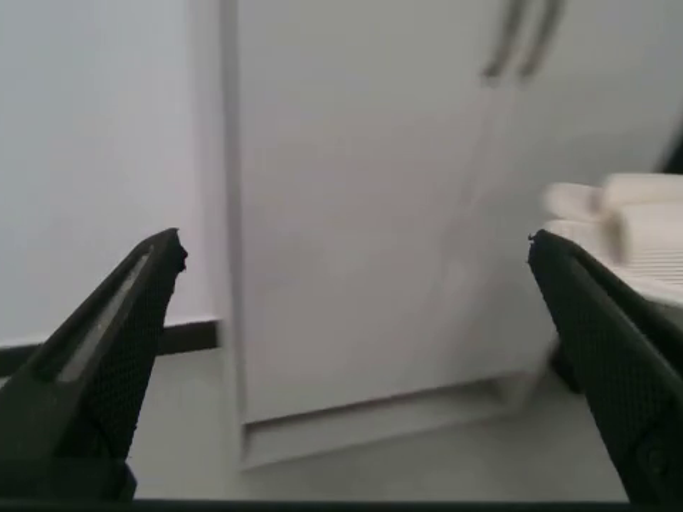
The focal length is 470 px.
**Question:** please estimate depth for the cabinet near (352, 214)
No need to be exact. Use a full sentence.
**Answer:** The cabinet near (352, 214) appears at a camera distance of 0.40 m.

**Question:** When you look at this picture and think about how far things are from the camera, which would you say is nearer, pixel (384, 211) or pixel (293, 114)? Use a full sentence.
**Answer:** Of the two, pixel (384, 211) and pixel (293, 114), the one nearest the camera is pixel (293, 114).

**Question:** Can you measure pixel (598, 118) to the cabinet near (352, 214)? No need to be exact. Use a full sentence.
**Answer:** Pixel (598, 118) and the cabinet near (352, 214) are 0.25 m apart.

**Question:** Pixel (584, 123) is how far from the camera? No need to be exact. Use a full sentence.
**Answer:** In camera coordinates, pixel (584, 123) has a depth of 0.43 m.

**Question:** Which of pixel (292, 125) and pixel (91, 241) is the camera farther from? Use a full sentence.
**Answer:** Comparing pixel (91, 241) and pixel (292, 125), the more distant object is pixel (91, 241).

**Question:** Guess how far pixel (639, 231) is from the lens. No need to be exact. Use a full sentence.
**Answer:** The depth of pixel (639, 231) is 0.24 m.

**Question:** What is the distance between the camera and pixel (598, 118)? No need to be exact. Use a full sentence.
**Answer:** The range from the camera to pixel (598, 118) is 0.44 m.

